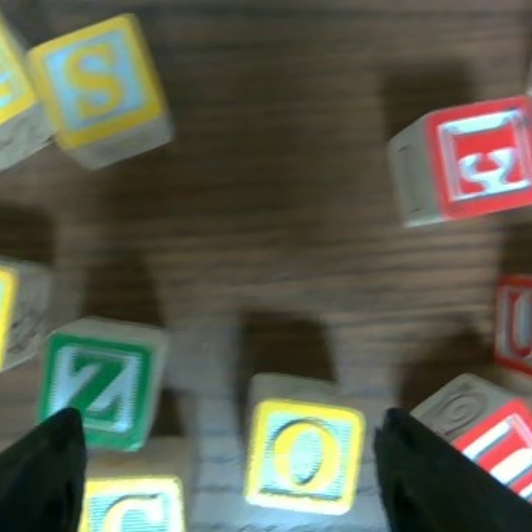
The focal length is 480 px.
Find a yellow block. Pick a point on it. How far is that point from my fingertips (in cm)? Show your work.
Where the fingertips would meet: pixel (222, 436), depth ≈ 9.5 cm
Yellow block: pixel (306, 441), depth ≈ 13.2 cm
Ahead = object depth - fingertip depth = 13.2 - 9.5 = 3.7 cm
Right of the fingertips ≈ 2.3 cm
Down from the fingertips ≈ 1.4 cm
Total distance = √(ahead² + right² + down²) = √(3.7² + 2.3² + 1.4²) = 4.6 cm
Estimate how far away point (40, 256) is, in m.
0.16
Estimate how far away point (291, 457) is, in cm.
13.2
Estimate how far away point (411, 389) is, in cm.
16.3
